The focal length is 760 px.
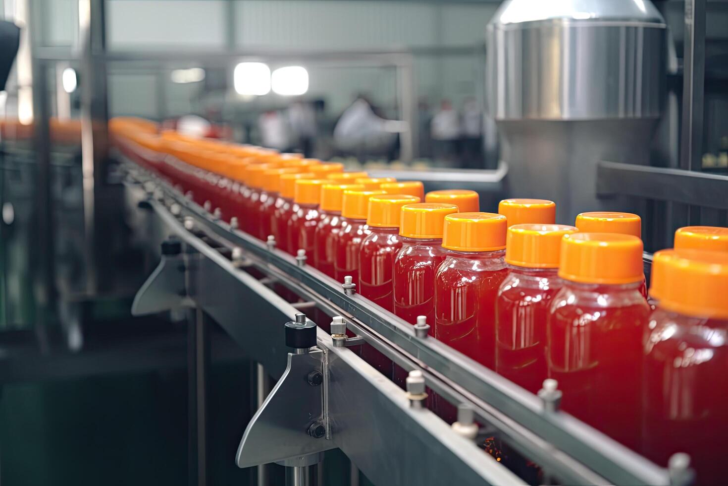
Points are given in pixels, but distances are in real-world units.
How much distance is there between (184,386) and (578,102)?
5.78ft

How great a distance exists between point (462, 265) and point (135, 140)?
139 inches

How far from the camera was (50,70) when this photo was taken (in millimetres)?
4141

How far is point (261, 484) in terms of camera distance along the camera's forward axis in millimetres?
1289

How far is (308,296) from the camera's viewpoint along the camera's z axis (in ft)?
3.10

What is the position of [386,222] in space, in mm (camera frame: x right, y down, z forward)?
(24, -22, 821)

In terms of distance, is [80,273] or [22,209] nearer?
[80,273]

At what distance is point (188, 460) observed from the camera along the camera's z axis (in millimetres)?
1866

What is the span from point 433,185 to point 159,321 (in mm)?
1260

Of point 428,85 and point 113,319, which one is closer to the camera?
point 113,319

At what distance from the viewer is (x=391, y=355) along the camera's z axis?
696mm

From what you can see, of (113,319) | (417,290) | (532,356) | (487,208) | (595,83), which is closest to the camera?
(532,356)

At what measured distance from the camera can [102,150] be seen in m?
3.08

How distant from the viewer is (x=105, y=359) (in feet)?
9.18

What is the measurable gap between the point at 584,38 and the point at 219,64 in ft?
9.12

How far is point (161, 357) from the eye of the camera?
2.68m

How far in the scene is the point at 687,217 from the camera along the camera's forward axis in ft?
4.47

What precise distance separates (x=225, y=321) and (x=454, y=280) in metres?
0.65

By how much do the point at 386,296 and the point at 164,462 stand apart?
1638 millimetres

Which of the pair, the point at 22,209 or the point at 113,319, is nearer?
the point at 113,319

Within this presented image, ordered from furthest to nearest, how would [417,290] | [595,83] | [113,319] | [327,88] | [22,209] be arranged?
[327,88]
[22,209]
[113,319]
[595,83]
[417,290]

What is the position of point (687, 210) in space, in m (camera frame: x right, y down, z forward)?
(0.62, -0.06, 1.46)

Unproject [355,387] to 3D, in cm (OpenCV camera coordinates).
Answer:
(-1, 13, 71)
